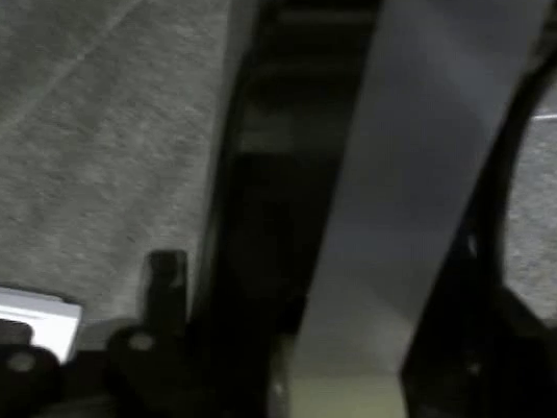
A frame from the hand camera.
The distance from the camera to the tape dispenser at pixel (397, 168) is 0.109 meters.
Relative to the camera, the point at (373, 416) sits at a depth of 0.129 meters.
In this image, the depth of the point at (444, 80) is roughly 0.099 meters.
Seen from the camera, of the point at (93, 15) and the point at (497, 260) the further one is the point at (93, 15).
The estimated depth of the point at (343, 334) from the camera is 0.127 meters.
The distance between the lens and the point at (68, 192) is 0.302 meters.
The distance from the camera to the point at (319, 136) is 0.105 meters.
